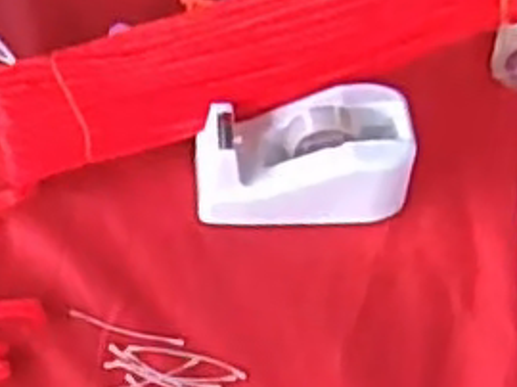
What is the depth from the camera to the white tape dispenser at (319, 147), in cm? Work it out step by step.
Edges: (194, 162), (416, 152)
Real size across the line of sight ≈ 10.7 cm
Size in the image = √((416 − 194)² + (162 − 152)²) = 222 px
Focal length ≈ 1100 px
Distance from the camera = focal length × real size ÷ size in the image = 1100 × 10.7 ÷ 222 = 53.0 cm
